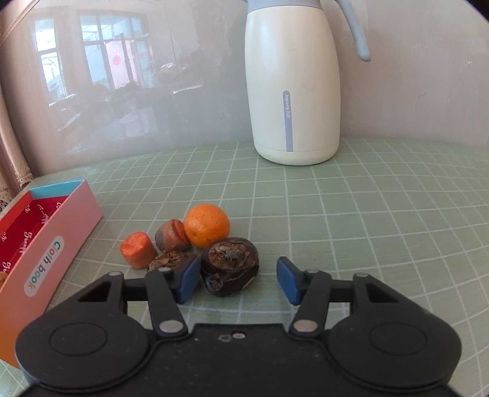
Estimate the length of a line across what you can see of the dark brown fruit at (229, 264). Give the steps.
Real size ≈ 4.0 cm
Opposite edges: (220, 241), (240, 291)
Size in pixels = √((240 - 220)² + (291 - 241)²) = 54 px
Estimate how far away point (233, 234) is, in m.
0.215
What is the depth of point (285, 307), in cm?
14.8
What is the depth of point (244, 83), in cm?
35.5
